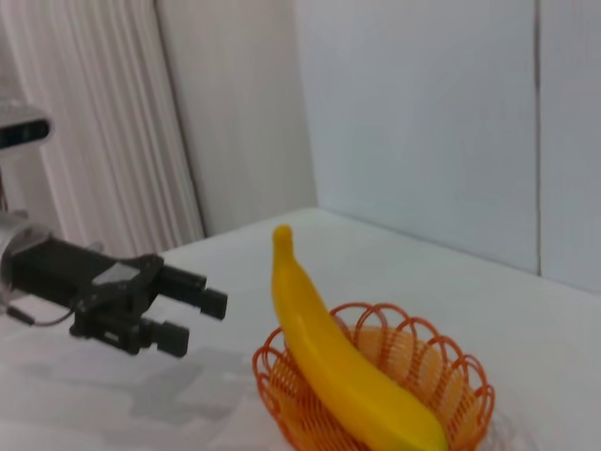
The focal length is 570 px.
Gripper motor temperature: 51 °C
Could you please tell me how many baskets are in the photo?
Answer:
One basket.
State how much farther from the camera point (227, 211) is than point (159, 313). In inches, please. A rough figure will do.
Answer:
37 inches
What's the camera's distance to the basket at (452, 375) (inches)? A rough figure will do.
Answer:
14 inches
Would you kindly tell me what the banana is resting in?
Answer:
The banana is resting in an orange basket.
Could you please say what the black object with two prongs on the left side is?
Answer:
It appears to be a robot gripper.
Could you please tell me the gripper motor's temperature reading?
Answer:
The gripper motor's temperature reading is 51 °C.
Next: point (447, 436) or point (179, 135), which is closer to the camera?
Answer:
point (447, 436)
